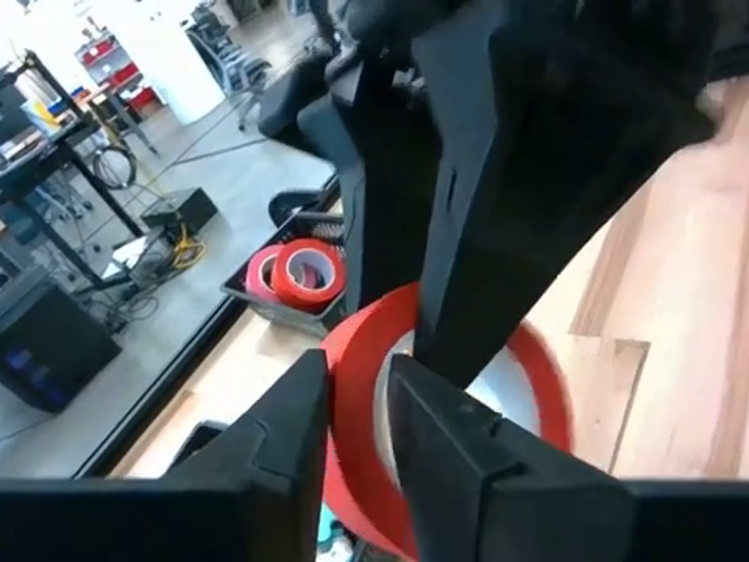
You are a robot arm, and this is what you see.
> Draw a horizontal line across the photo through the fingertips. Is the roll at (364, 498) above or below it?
below
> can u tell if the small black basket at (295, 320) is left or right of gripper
left
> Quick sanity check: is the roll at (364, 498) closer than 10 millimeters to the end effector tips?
no
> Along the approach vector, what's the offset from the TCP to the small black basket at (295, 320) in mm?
282 millimeters
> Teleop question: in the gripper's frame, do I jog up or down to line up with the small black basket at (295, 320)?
down
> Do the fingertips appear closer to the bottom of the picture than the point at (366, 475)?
no
